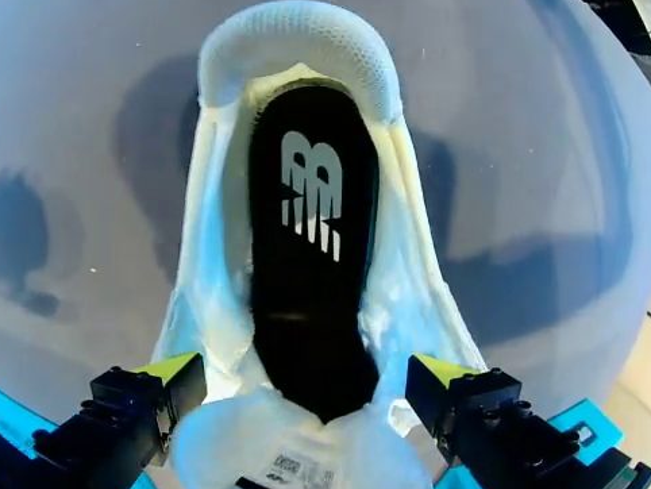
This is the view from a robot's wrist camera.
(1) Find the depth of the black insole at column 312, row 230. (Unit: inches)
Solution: Depth: 5.3 in.
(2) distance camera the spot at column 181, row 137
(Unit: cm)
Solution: Roughly 15.1 cm from the viewpoint.
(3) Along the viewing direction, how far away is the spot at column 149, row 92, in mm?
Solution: Close to 140 mm.
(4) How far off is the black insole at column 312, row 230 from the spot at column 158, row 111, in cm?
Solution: Around 12.6 cm.
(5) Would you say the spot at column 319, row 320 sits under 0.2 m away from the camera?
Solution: Yes.
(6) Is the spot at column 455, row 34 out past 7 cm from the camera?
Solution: Yes.
